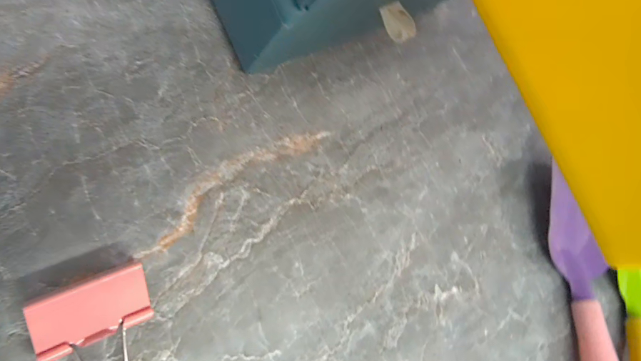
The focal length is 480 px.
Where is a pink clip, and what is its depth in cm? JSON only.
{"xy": [71, 319], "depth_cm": 21.0}
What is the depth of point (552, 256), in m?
0.331
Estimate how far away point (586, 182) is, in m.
0.144
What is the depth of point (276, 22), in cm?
23.5
